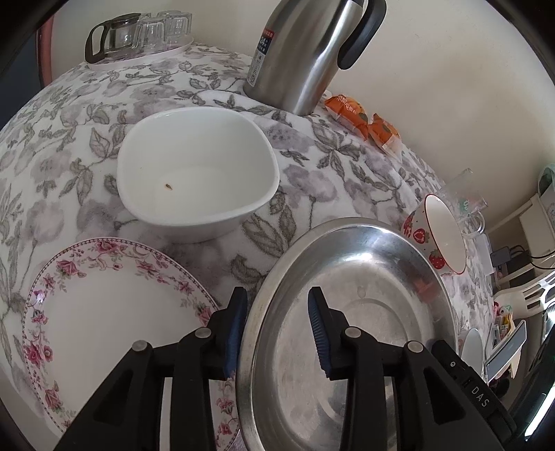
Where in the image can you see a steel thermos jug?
[309,51]

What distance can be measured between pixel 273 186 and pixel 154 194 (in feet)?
0.365

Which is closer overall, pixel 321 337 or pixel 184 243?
pixel 321 337

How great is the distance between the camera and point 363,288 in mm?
169

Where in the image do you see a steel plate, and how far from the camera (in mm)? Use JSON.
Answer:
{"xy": [364, 278], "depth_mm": 173}

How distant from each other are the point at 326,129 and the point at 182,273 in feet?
0.889

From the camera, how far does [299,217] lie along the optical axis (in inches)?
8.21

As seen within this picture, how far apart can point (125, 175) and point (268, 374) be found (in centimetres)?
15.4

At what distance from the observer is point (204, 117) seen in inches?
5.92

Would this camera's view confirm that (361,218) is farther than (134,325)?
Yes

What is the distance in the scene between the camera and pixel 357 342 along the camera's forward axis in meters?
0.070

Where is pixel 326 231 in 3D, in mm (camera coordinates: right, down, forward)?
(33, -5, 139)

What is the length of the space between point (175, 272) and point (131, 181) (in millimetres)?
69

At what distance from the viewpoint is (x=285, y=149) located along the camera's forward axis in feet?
0.797

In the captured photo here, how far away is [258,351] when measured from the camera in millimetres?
103

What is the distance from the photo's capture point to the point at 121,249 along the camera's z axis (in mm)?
118

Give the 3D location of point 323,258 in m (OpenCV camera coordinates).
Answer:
(0.035, 0.015, 0.154)

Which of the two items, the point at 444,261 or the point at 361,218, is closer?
the point at 361,218

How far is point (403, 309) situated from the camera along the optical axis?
173 millimetres

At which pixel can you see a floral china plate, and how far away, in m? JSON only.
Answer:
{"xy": [103, 304], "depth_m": 0.112}

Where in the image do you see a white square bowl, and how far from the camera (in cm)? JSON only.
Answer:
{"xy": [197, 170], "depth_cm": 18.9}

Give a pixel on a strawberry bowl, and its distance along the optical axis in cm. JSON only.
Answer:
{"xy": [440, 232], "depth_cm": 25.5}
